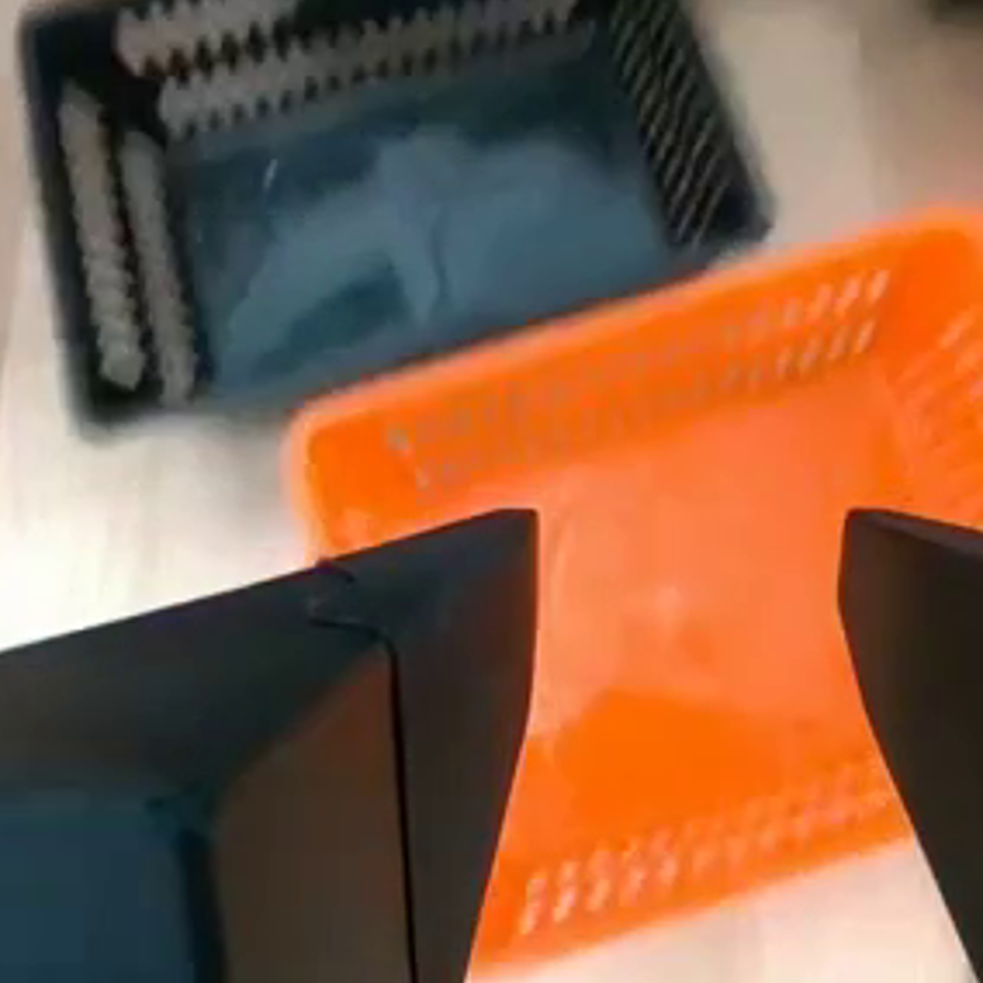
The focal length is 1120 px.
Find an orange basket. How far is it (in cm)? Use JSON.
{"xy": [801, 389], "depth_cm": 29.5}
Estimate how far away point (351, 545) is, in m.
0.241
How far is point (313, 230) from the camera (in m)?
0.316
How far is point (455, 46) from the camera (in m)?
0.328
